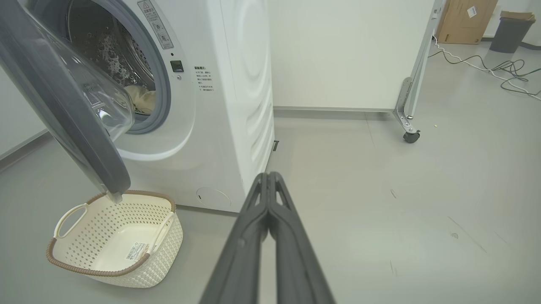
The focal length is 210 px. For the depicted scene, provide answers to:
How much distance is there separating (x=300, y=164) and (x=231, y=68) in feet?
1.771

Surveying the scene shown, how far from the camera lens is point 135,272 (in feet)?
1.440

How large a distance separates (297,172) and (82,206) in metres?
0.697

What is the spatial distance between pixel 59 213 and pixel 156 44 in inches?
32.16

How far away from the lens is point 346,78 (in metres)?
0.994

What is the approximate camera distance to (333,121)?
113.0 centimetres

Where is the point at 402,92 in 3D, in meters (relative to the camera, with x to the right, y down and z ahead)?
(0.640, -0.286, 0.997)

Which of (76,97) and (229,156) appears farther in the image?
(229,156)

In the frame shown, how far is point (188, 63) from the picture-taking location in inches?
14.98

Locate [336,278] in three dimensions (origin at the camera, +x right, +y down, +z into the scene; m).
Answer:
(0.171, 0.321, 0.526)

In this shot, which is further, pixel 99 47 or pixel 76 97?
pixel 99 47

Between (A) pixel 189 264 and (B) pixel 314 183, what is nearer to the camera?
(A) pixel 189 264

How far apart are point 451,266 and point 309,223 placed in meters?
0.379

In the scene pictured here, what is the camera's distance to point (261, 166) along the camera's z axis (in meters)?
0.758

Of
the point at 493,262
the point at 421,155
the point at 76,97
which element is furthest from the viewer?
the point at 421,155

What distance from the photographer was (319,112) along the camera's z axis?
1.217 meters

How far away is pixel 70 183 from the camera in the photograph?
90.0cm

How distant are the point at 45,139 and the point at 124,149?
3.847 feet

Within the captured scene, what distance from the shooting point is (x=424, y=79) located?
151.4 centimetres

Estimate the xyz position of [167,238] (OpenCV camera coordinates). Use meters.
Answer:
(-0.257, 0.219, 0.525)

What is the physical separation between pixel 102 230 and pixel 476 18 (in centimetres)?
346.6

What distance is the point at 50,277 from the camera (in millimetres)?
571

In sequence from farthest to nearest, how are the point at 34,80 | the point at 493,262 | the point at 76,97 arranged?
the point at 493,262 > the point at 76,97 > the point at 34,80
